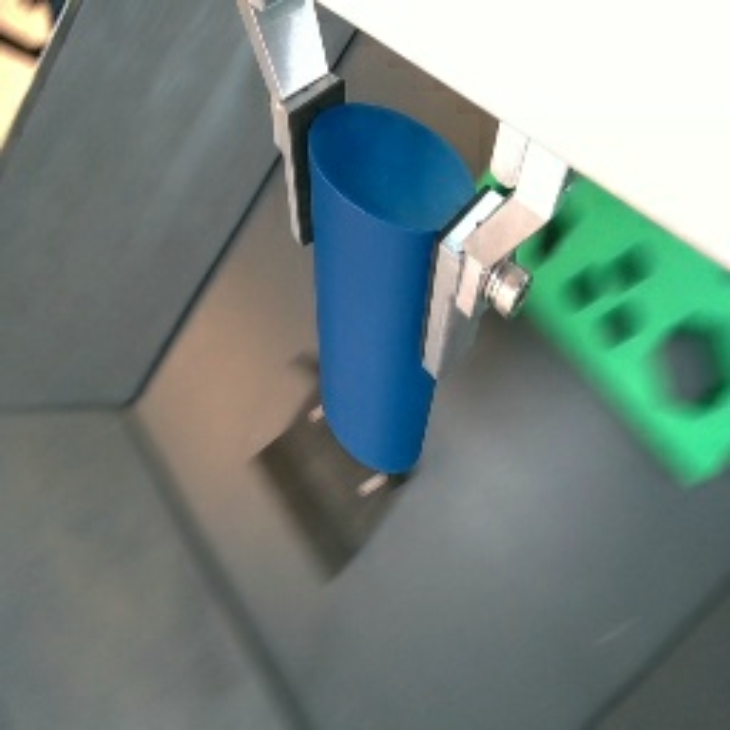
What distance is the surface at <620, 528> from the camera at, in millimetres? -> Somewhere near 361 mm.
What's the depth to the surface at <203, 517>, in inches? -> Maybe 20.0 in.
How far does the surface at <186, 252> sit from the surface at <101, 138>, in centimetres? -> Around 11.6 cm, point to point.
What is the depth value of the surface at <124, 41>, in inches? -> Estimated at 16.8 in.
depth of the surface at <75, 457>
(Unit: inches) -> Somewhere near 20.2 in.
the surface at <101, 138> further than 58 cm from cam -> no
